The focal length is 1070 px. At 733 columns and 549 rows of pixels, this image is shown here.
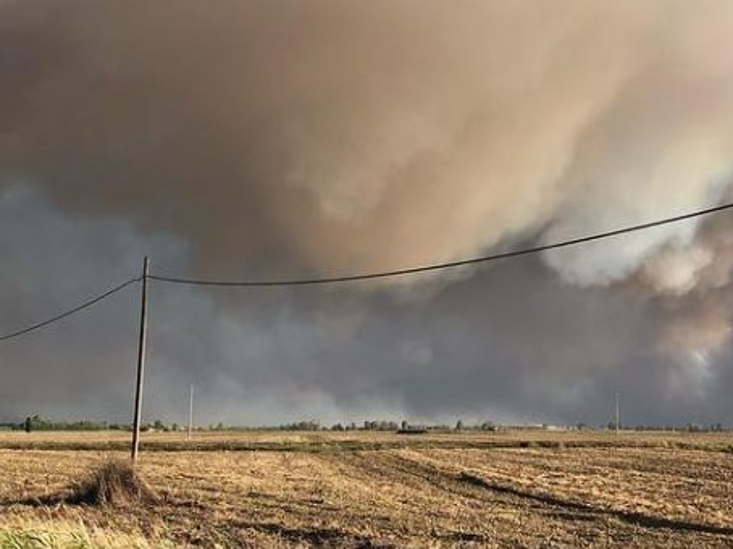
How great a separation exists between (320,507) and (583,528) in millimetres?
12841

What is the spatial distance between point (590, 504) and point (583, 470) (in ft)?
88.1

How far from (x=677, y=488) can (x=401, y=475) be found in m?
22.9

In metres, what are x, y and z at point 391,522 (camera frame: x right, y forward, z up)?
(1.07, 40.83, -9.05)

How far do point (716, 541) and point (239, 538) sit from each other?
14.9 meters

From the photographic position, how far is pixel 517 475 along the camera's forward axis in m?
69.6

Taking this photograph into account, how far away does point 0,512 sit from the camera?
40.2 metres

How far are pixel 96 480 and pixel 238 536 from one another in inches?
592

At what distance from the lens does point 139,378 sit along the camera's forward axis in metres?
56.8

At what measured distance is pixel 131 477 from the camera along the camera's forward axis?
48.7 meters

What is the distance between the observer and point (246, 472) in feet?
238

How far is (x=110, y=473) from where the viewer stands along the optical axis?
4848 cm

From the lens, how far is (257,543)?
3338 cm

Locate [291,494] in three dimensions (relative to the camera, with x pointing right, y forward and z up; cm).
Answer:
(-339, 5382, -1049)

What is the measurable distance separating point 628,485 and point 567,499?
977cm

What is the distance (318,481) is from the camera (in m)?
64.2

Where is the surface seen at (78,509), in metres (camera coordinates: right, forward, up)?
(-10.75, 43.67, -8.81)

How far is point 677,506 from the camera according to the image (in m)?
45.8
